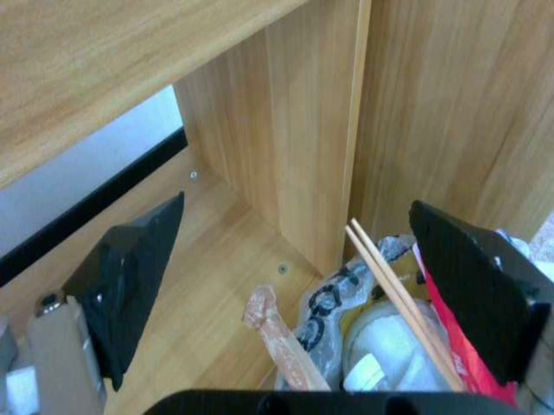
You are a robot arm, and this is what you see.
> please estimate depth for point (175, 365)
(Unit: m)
0.367 m
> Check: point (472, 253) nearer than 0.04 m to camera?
no
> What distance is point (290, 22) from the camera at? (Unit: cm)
26.5 cm
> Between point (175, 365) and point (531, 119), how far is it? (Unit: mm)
428 mm
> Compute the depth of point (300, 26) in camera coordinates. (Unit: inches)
10.1 in
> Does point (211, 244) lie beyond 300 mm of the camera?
yes
